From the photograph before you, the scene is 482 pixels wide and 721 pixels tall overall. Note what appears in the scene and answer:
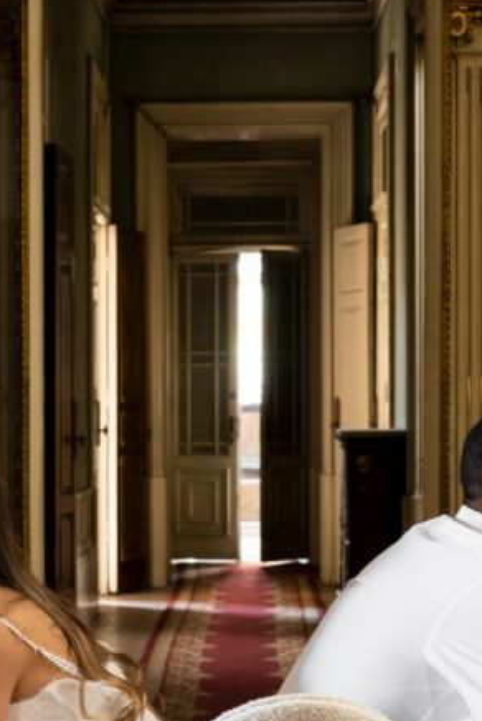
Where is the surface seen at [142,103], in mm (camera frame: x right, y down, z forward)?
(-665, -1739, 12566)

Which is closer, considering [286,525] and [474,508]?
[474,508]

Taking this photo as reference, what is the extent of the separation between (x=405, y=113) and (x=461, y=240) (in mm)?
4322

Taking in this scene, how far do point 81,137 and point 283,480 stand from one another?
491 cm

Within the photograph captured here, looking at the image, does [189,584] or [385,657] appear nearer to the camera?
[385,657]

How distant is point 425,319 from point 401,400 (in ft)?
14.0

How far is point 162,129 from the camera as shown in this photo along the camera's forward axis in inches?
506

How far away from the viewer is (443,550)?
280cm

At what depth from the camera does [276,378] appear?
48.8 ft

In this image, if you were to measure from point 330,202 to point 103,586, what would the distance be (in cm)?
307

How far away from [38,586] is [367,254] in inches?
348

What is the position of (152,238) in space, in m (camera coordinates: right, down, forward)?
(-0.61, -0.84, 12.70)

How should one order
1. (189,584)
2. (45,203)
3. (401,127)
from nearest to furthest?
(45,203), (401,127), (189,584)

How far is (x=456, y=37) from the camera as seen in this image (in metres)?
5.33

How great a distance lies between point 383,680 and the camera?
2769 millimetres

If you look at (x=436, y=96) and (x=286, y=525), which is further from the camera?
(x=286, y=525)

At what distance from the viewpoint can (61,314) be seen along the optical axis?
28.6 ft

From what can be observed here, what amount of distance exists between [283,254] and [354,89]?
2.69 metres

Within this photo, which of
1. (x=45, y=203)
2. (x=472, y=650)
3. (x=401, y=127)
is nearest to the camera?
(x=472, y=650)

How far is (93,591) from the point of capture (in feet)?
36.3

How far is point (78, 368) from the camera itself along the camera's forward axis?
9827 mm

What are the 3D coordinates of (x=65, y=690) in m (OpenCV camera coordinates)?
(-0.27, 0.51, 2.80)

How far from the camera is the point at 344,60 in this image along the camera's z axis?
1262 cm
